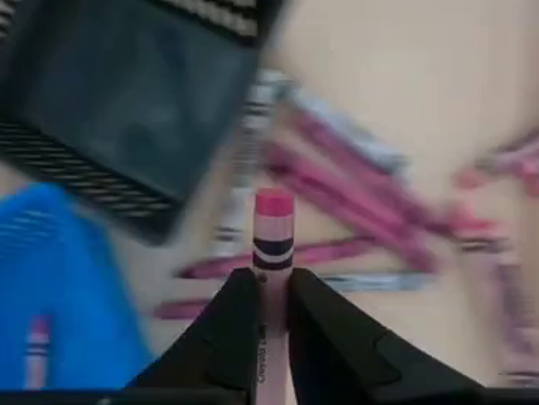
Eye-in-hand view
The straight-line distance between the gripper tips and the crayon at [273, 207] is 0.020 m.
